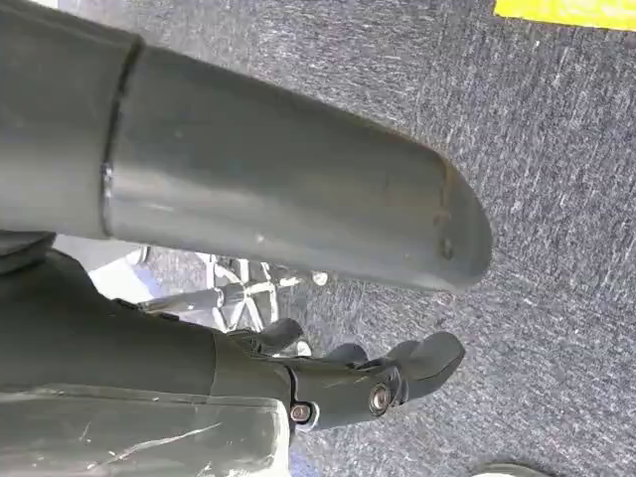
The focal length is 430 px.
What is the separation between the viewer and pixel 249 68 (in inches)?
35.22

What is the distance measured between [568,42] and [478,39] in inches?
4.50

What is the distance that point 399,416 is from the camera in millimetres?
747

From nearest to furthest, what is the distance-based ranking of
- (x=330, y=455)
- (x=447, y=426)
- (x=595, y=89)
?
1. (x=595, y=89)
2. (x=447, y=426)
3. (x=330, y=455)

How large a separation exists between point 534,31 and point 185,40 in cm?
83.7

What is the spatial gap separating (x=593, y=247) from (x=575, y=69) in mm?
207

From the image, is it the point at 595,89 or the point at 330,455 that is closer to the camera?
the point at 595,89

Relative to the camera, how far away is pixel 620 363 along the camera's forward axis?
480mm

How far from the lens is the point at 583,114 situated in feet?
1.532

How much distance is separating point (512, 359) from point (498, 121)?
1.061 feet

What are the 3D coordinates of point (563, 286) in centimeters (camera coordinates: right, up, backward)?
(30.6, -6.0, -51.3)

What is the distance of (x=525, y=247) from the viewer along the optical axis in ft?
1.772

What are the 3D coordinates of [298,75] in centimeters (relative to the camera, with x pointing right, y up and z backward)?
(-3.4, 30.1, -79.7)

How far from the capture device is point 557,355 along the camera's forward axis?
0.531m

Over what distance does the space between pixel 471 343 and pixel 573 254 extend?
0.655 feet

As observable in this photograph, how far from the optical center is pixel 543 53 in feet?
1.607

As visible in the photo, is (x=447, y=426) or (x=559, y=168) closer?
(x=559, y=168)

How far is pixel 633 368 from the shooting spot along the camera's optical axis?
47.1 cm

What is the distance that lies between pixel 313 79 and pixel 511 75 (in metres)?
0.362

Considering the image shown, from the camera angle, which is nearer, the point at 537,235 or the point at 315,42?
the point at 537,235

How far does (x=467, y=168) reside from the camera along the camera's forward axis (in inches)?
22.95

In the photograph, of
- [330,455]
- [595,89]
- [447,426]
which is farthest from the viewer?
[330,455]

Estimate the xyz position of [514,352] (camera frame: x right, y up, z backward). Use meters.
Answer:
(0.272, -0.158, -0.575)
